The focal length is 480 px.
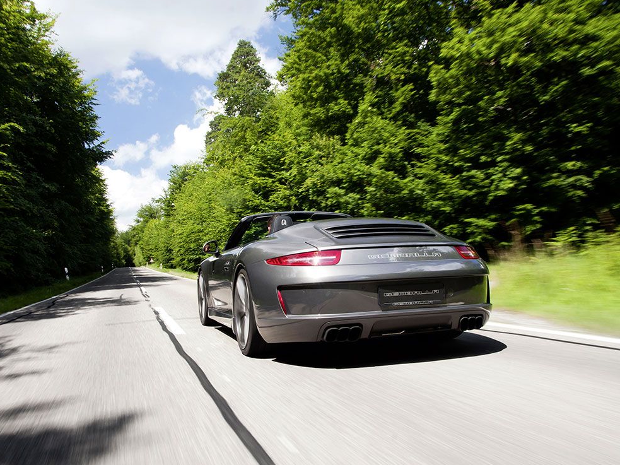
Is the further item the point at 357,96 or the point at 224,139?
the point at 224,139

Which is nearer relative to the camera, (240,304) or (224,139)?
(240,304)

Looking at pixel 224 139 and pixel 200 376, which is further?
pixel 224 139

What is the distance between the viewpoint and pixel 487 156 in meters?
11.0

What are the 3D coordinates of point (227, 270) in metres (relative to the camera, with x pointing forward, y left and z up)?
(5.54, 0.95, -0.43)

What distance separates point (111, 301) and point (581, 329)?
37.2 ft

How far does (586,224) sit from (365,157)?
5.77 metres

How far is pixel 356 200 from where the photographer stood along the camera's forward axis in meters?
13.6

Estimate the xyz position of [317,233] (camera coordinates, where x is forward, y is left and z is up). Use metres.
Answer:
(4.23, -0.07, -0.01)

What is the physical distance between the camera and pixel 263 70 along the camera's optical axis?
47.7m

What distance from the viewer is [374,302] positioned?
375cm

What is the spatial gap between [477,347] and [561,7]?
8784 millimetres

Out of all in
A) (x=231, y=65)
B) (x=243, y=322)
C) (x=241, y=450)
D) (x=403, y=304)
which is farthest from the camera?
(x=231, y=65)

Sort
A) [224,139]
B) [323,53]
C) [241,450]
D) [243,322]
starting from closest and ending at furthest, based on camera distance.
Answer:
[241,450] → [243,322] → [323,53] → [224,139]

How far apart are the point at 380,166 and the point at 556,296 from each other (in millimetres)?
6880

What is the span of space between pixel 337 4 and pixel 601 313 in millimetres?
17976

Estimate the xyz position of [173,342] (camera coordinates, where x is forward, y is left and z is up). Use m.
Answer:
(5.75, 1.63, -1.32)

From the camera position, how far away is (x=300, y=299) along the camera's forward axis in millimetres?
3799

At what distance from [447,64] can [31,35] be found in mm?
20120

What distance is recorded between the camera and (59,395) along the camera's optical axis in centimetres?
361

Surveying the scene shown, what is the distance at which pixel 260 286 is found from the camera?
420 cm

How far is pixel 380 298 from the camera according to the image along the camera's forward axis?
377cm

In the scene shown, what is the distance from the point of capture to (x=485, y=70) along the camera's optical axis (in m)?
11.1
